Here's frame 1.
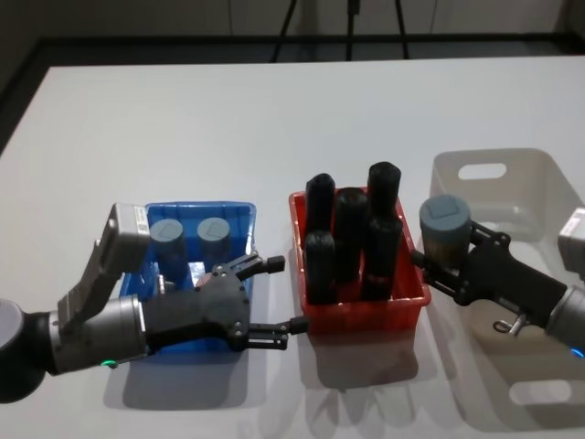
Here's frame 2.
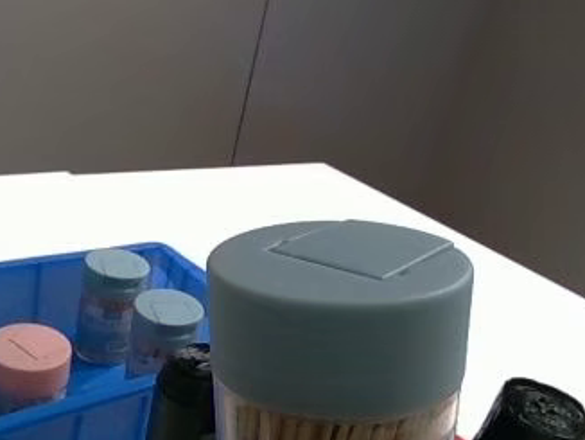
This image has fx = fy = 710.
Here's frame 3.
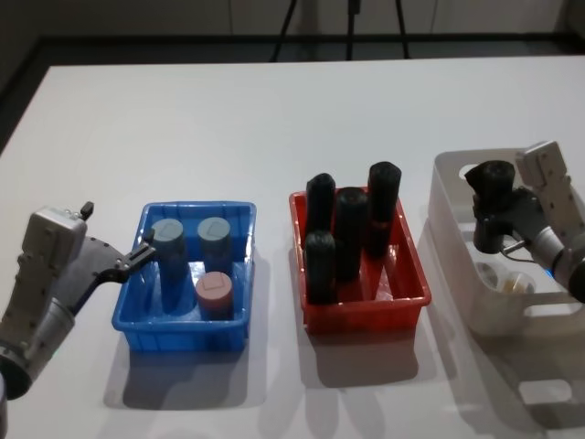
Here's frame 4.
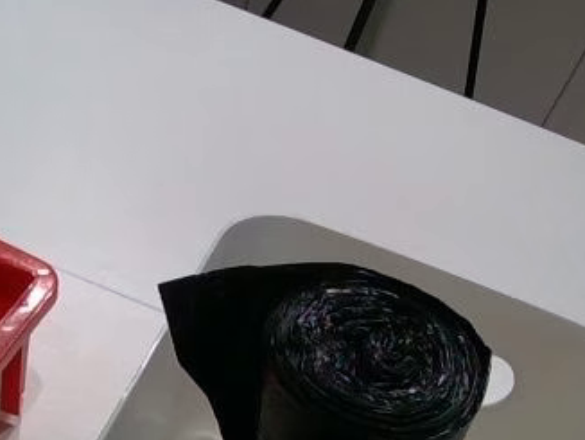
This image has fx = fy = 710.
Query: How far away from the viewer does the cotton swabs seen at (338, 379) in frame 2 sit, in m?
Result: 0.11 m
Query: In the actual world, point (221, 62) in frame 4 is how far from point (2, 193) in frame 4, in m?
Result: 0.28 m
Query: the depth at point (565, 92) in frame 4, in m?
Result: 1.93 m
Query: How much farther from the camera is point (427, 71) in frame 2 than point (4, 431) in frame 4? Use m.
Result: 1.98 m
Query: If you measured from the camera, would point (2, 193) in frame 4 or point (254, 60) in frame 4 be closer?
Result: point (2, 193) in frame 4
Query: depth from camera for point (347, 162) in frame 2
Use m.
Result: 2.23 m
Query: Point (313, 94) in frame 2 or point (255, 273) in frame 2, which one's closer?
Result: point (255, 273) in frame 2
